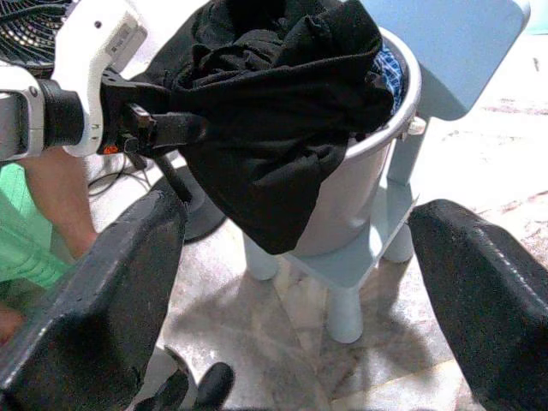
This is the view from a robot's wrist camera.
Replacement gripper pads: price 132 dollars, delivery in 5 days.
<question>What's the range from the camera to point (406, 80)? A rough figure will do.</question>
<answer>Approximately 44 cm.</answer>
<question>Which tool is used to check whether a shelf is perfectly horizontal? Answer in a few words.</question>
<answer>a spirit level</answer>
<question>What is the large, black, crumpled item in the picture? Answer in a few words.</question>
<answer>a piece of cloth</answer>
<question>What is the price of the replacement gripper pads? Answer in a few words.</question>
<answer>132 dollars</answer>
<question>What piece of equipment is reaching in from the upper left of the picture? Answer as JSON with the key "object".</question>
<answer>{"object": "robot arm"}</answer>
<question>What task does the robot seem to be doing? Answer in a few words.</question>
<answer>handling laundry</answer>
